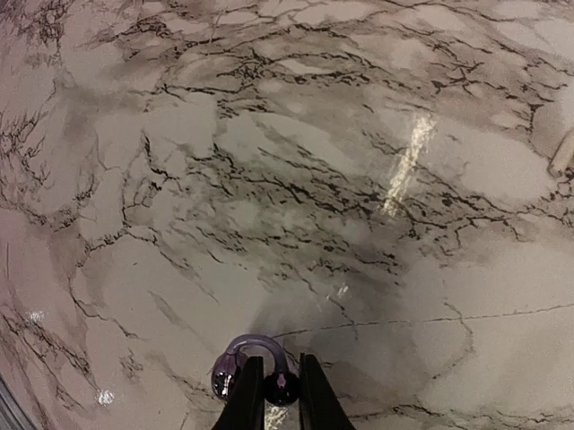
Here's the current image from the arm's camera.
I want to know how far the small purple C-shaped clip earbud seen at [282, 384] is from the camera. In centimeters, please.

~8.4 cm.

